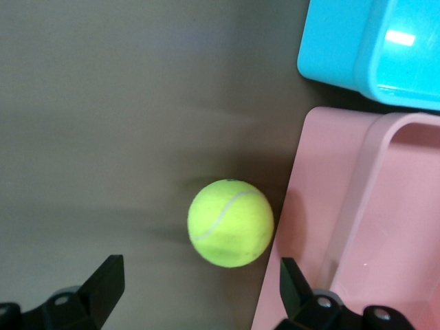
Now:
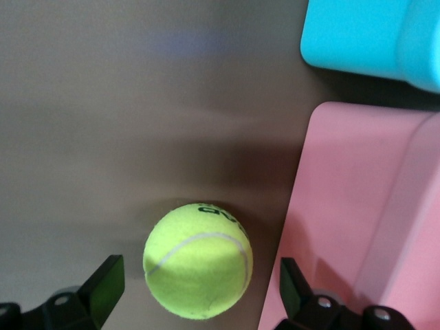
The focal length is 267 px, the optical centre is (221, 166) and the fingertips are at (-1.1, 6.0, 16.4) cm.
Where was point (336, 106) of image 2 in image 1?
[324, 110]
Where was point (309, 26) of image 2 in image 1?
[303, 47]
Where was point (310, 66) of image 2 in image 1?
[304, 78]
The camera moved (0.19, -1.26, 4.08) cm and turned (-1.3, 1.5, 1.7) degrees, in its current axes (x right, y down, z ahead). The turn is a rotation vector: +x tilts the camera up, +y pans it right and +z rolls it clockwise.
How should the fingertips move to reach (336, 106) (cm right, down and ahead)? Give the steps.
Match in image 1: (324, 110)
Lens distortion: small
Corrected for the turn = (324, 110) rotated by (1.3, -1.5, -1.7) degrees = (315, 101)
Parallax in x = 315 - 336 = -21 px
Pixels from centre = 315 - 221 = 94 px
Depth = (focal length · move right - pixels from centre · move ahead) / parallax = (267 · 0.19 - 94 · 4.08) / (-21) = (50.73 - 383.52) / (-21) = -332.79 / (-21) = 15.8 cm
Right of the camera = (x - centre x) · depth / focal length = (336 - 221) · 15.8 / 267 = 6.8 cm
Down from the camera = (y - centre y) · depth / focal length = (106 - 166) · 15.8 / 267 = -3.6 cm
From the fingertips = (right, down, depth) - fingertips = (6.8, -3.6, 15.8) - (-1.1, 6.0, 16.4) = (7.9, -9.6, -0.6) cm
Would the fingertips close on that exact spot? no
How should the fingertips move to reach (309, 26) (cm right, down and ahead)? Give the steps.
Match in image 1: (303, 47)
Lens distortion: small
Corrected for the turn = (303, 47) rotated by (1.3, -1.5, -1.7) degrees = (293, 38)
Parallax in x = 293 - 309 = -16 px
Pixels from centre = 293 - 221 = 72 px
Depth = (focal length · move right - pixels from centre · move ahead) / parallax = (267 · 0.19 - 72 · 4.08) / (-16) = (50.73 - 293.76) / (-16) = -243.03 / (-16) = 15.2 cm
Right of the camera = (x - centre x) · depth / focal length = (309 - 221) · 15.2 / 267 = 5.0 cm
Down from the camera = (y - centre y) · depth / focal length = (26 - 166) · 15.2 / 267 = -8.0 cm
From the fingertips = (right, down, depth) - fingertips = (5.0, -8.0, 15.2) - (-1.1, 6.0, 16.4) = (6.1, -14.0, -1.2) cm
Would the fingertips close on that exact spot? no
